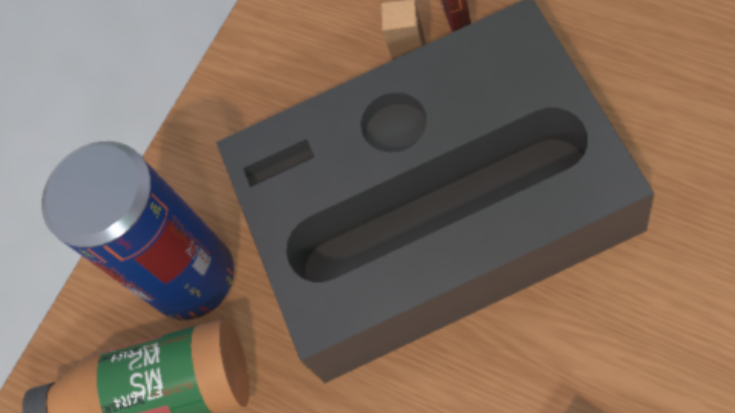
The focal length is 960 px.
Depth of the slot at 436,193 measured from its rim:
3.9 centimeters
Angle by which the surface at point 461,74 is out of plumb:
90 degrees
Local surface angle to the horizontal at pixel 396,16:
0 degrees
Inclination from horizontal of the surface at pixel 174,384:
24 degrees
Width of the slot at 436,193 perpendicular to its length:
3.8 centimeters
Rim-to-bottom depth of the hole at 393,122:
1.4 centimeters
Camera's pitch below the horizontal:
66 degrees
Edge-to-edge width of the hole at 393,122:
3.6 centimeters
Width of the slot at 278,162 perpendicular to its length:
1.3 centimeters
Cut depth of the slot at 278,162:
1.1 centimeters
